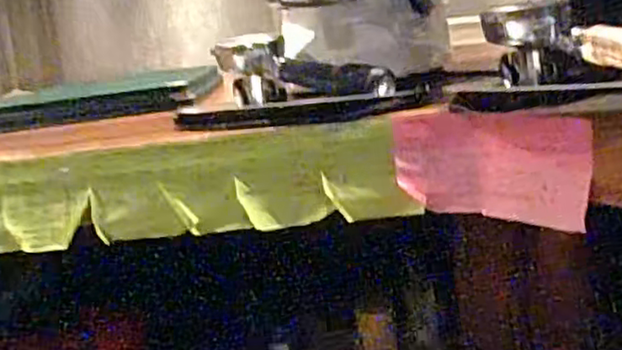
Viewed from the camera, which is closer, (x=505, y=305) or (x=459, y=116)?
(x=459, y=116)

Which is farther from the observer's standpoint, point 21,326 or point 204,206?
point 21,326

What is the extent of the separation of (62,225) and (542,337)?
0.42 m

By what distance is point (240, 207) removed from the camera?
0.52m

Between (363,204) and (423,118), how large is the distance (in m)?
0.08

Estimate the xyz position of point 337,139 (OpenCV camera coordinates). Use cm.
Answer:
(2.0, -2.7, 51.4)

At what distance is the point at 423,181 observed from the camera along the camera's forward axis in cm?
50.5

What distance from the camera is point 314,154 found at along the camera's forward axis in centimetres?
51.7

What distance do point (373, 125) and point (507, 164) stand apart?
0.10 metres

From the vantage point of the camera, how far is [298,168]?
0.52 meters

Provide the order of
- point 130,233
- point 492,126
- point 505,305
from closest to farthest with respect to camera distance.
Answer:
point 492,126 < point 130,233 < point 505,305

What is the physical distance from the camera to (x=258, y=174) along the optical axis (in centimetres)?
51.9

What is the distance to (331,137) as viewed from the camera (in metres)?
0.51

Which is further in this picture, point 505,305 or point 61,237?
point 505,305

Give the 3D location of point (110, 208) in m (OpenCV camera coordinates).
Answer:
(-0.159, 0.026, 0.529)

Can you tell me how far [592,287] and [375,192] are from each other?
0.22m

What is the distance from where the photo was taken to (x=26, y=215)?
0.54m

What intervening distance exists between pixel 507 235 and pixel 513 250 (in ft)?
0.05

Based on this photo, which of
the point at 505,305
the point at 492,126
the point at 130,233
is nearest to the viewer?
the point at 492,126

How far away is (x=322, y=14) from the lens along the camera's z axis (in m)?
0.69

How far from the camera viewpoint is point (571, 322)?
585 mm

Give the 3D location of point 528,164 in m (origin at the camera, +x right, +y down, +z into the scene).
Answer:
(0.152, -0.007, 0.466)

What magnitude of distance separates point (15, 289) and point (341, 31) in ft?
1.37
